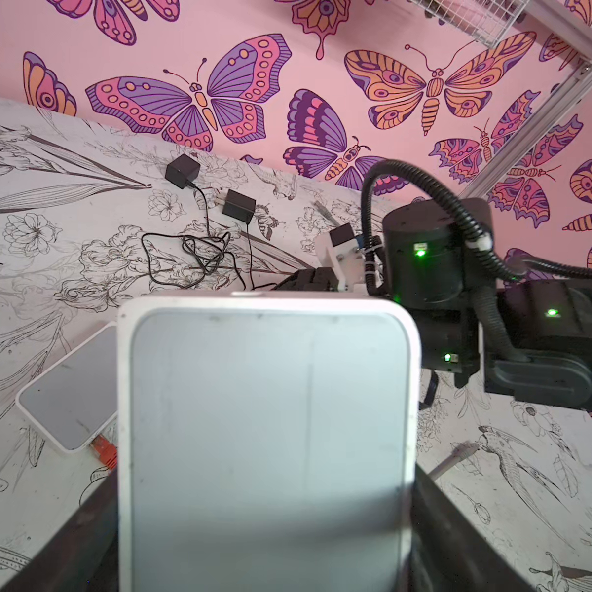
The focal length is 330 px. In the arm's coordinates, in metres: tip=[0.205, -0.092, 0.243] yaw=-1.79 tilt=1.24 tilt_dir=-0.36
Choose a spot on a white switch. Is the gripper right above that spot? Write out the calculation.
White switch: pixel (267, 435)
Going straight down, the gripper lands at: (261, 481)
Offset right in the image ~ -0.009 m
Offset up in the image ~ 0.003 m
Image right, in the arm's axes = (cos(yaw), sin(yaw)) = (cos(-1.79), sin(-1.79)) = (-0.217, -0.976)
Image up, in the arm's axes = (-sin(yaw), cos(yaw)) = (0.976, -0.217)
Move = offset right * image right + offset up * image up = -0.009 * (-0.217, -0.976) + 0.003 * (0.976, -0.217) = (0.005, 0.008) m
New position = tip + move = (0.205, -0.092) + (0.005, 0.008) = (0.210, -0.084) m
Length of the move = sqrt(0.005**2 + 0.008**2) = 0.009 m
Lined up (within 0.02 m)? 0.009 < 0.02, so yes
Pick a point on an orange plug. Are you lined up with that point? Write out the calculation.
Orange plug: pixel (104, 451)
Going straight down, the gripper lands at: (261, 481)
Offset right in the image ~ -0.051 m
Offset up in the image ~ 0.073 m
Image right, in the arm's axes = (cos(yaw), sin(yaw)) = (cos(-1.79), sin(-1.79)) = (-0.217, -0.976)
Image up, in the arm's axes = (-sin(yaw), cos(yaw)) = (0.976, -0.217)
Move = offset right * image right + offset up * image up = -0.051 * (-0.217, -0.976) + 0.073 * (0.976, -0.217) = (0.082, 0.034) m
New position = tip + move = (0.205, -0.092) + (0.082, 0.034) = (0.287, -0.058) m
Length of the move = sqrt(0.082**2 + 0.034**2) = 0.089 m
Lined up (within 0.02 m)? 0.089 >= 0.02, so no
